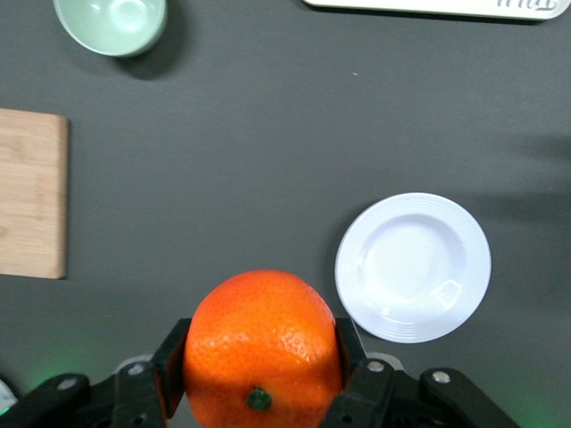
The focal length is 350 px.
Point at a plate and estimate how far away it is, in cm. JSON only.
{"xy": [413, 263], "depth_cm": 51.5}
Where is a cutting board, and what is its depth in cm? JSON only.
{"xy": [32, 137], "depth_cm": 48.5}
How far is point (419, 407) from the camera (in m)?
0.101
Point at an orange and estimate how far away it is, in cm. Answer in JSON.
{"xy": [262, 366], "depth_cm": 12.9}
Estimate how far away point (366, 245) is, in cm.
49.8
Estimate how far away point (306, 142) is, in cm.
50.2
